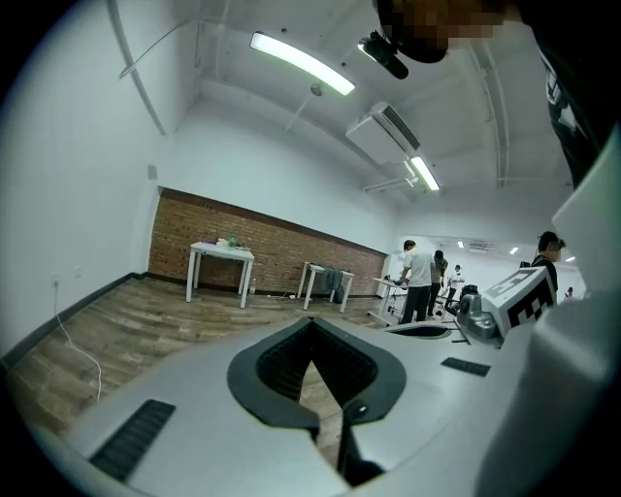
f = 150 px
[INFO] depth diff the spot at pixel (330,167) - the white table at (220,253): 4 ft.
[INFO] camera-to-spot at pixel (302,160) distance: 8 ft.
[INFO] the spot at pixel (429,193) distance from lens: 11 ft.
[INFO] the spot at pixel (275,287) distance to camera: 9 ft.
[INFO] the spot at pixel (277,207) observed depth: 8 ft.
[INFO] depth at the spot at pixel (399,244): 14 ft.
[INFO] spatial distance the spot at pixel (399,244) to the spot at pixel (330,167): 10 ft.
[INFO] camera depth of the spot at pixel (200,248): 5 ft.
